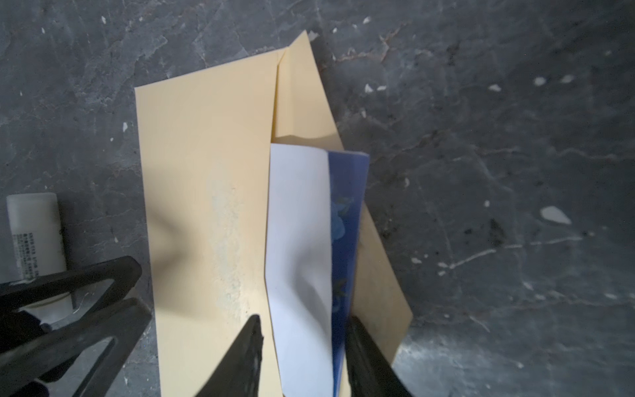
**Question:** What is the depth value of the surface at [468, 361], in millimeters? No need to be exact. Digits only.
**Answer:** 96

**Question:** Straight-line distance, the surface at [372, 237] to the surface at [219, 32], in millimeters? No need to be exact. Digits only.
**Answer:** 132

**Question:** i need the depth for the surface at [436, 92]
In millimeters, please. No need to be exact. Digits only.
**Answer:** 92

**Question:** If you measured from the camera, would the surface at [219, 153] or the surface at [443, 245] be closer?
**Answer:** surface at [443, 245]

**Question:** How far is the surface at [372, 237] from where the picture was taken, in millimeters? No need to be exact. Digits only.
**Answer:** 104

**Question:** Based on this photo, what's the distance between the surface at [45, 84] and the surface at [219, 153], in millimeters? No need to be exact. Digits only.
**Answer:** 180

